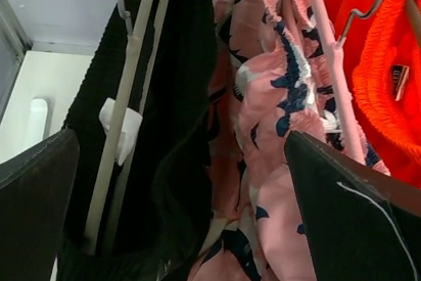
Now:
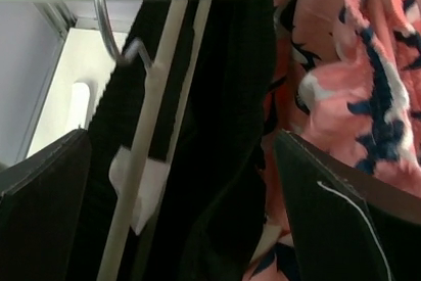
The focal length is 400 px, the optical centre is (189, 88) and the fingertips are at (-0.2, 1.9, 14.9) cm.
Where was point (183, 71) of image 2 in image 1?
[148, 55]
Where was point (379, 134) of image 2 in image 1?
[292, 97]
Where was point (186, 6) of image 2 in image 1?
[152, 1]
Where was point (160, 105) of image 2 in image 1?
[135, 69]
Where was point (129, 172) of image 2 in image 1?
[114, 116]
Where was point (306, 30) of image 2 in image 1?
[239, 38]
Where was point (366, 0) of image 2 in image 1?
[281, 8]
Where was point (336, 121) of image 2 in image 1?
[263, 95]
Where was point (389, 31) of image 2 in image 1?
[298, 30]
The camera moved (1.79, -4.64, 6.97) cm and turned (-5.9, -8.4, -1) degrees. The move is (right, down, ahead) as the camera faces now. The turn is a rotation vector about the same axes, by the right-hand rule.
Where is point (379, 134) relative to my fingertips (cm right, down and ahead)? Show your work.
Same point in image 1: (292, 97)
Lens distortion: small
Without the rotation = (292, 97) rotated by (5.9, 8.4, 1) degrees = (358, 58)
Disparity in y = 58 - 134 = -76 px
Pixels from centre = 58 - 88 = -30 px
Depth = (focal length · move down - pixels from centre · move ahead) / disparity = (400 · (-4.64) - (-30) · 6.97) / (-76) = (-1856 - (-209.1)) / (-76) = -1646.9 / (-76) = 21.7 cm
Right of the camera = (x - centre x) · depth / focal length = (379 - 189) · 21.7 / 400 = 10.3 cm
Down from the camera = (y - centre y) · depth / focal length = (134 - 88) · 21.7 / 400 = 2.5 cm
Offset = (right, down, depth) - fingertips = (10.3, 2.5, 21.7) - (-0.2, 1.9, 14.9) = (10.5, 0.6, 6.8) cm
Between the fingers? no
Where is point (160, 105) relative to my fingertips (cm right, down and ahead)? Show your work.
Same point in image 1: (135, 69)
Lens distortion: small
Without the rotation = (135, 69) rotated by (5.9, 8.4, 1) degrees = (194, 27)
Disparity in y = 27 - 105 = -78 px
Pixels from centre = 27 - 88 = -61 px
Depth = (focal length · move down - pixels from centre · move ahead) / disparity = (400 · (-4.64) - (-61) · 6.97) / (-78) = (-1856 - (-425.17)) / (-78) = -1430.83 / (-78) = 18.3 cm
Right of the camera = (x - centre x) · depth / focal length = (160 - 189) · 18.3 / 400 = -1.3 cm
Down from the camera = (y - centre y) · depth / focal length = (105 - 88) · 18.3 / 400 = 0.8 cm
Offset = (right, down, depth) - fingertips = (-1.3, 0.8, 18.3) - (-0.2, 1.9, 14.9) = (-1.1, -1.1, 3.4) cm
Between the fingers? no
